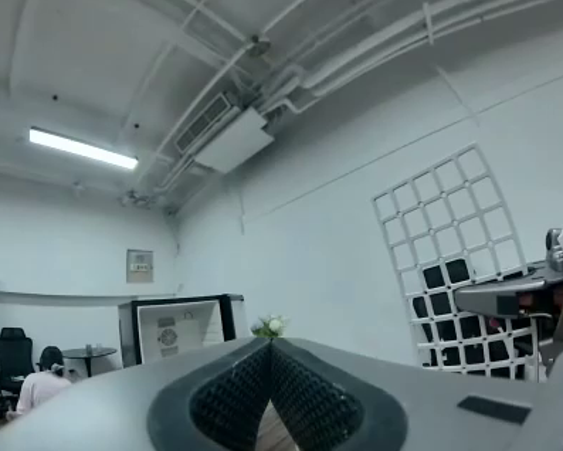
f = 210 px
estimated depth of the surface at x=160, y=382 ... 2.3 in.
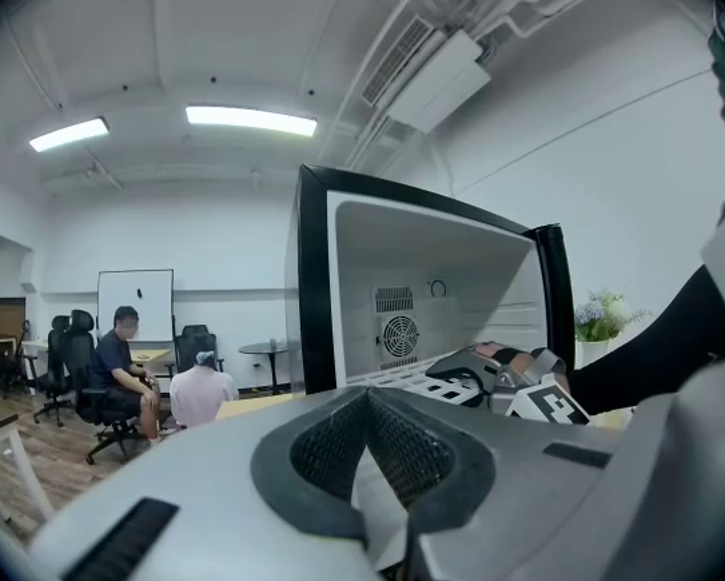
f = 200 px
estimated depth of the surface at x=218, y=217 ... 93.4 in.
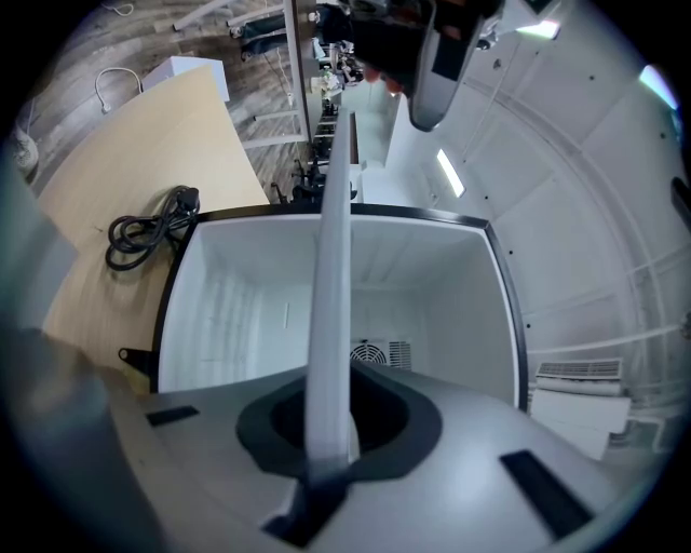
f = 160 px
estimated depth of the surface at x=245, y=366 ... 10.5 in.
